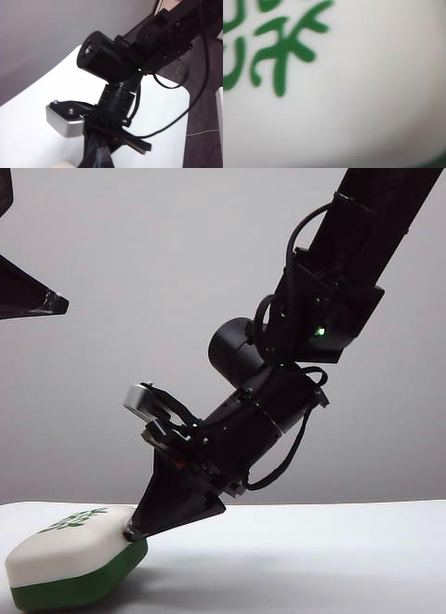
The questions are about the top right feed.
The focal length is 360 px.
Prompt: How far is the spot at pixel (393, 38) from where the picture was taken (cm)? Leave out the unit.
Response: 9.9

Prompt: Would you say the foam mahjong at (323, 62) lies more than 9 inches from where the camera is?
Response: no

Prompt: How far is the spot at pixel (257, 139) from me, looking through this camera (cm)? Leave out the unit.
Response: 10.4

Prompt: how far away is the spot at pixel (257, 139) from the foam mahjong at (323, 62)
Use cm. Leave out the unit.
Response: 2.9

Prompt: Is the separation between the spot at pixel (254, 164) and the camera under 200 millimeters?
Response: yes

